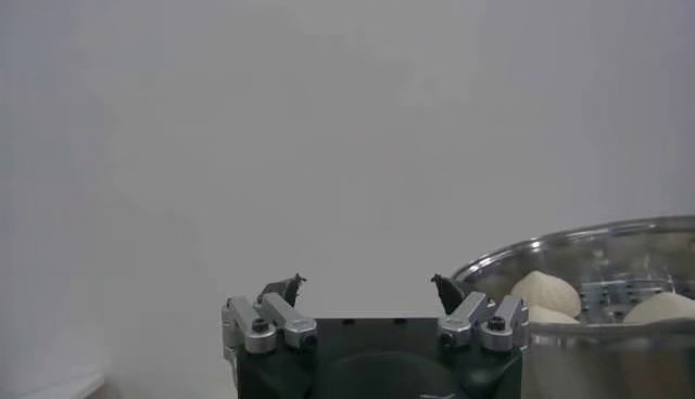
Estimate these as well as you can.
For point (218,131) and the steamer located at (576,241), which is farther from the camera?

point (218,131)

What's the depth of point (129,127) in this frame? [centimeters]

around 65.2 centimeters

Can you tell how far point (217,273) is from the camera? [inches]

around 26.5 inches

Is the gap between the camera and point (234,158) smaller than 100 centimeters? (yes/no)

yes

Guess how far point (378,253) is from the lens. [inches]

around 26.6 inches

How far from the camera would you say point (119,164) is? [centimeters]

around 65.6 centimeters

